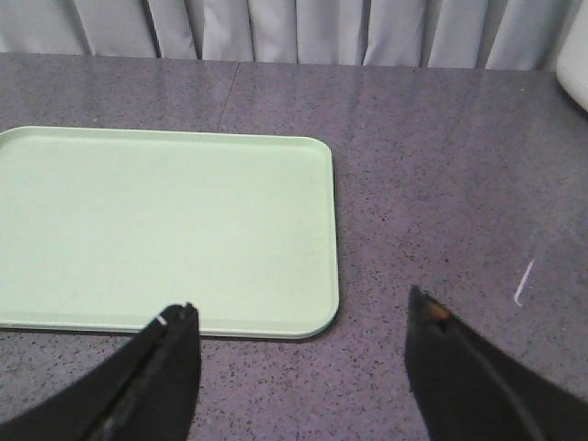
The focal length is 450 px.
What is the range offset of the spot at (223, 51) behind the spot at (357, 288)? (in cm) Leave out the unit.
33.5
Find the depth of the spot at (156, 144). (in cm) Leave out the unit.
51.5
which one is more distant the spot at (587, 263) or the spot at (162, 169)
spot at (162, 169)
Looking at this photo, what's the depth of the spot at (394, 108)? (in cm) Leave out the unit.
59.5
